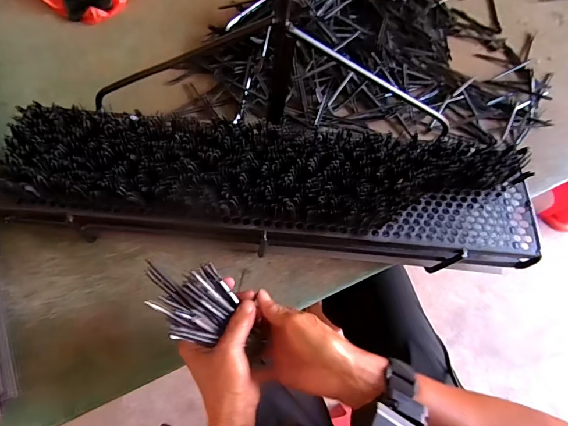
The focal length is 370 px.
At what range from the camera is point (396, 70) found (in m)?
0.590

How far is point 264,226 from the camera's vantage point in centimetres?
41.0

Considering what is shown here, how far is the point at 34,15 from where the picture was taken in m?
0.595

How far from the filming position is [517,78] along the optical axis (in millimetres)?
616

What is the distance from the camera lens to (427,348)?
498 mm

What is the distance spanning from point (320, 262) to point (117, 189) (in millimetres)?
257

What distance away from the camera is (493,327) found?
3.446 ft

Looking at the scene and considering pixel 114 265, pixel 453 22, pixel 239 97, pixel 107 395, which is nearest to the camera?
pixel 107 395

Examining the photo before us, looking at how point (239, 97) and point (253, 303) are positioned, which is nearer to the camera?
point (253, 303)

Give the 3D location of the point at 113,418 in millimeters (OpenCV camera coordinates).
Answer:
(-414, 499, 868)

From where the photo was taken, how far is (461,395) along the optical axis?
0.328m

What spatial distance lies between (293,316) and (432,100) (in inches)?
16.71

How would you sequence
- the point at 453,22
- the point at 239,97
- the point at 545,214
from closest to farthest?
the point at 239,97 < the point at 453,22 < the point at 545,214

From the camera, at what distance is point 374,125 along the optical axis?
0.562 meters

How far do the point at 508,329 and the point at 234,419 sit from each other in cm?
99.5

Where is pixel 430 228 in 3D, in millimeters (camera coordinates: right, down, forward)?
(160, 17, 422)

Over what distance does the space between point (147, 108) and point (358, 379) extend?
0.464 meters

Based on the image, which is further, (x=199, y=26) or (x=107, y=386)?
(x=199, y=26)

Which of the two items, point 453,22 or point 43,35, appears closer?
point 43,35

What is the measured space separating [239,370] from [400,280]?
11.67 inches

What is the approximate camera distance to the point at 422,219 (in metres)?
0.426

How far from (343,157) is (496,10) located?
50.5cm

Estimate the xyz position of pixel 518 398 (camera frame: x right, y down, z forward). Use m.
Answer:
(0.603, 0.480, 1.009)
